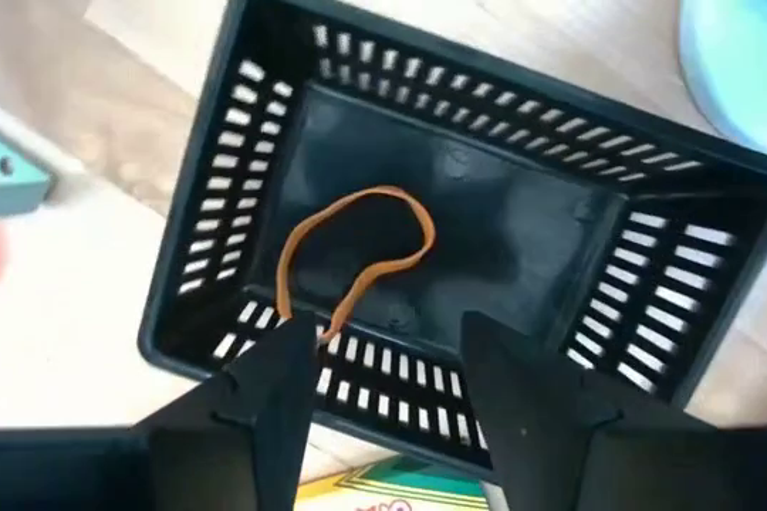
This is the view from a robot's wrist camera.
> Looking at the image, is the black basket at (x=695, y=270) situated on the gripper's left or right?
right
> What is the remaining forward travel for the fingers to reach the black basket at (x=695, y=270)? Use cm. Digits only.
3
